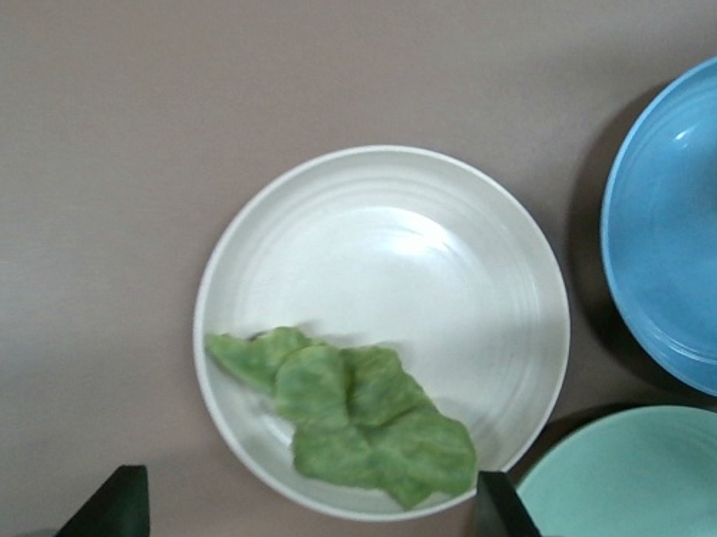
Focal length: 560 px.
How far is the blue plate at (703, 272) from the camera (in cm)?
30.6
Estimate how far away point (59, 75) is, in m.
0.294
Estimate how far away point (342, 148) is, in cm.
30.8
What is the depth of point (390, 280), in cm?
31.0
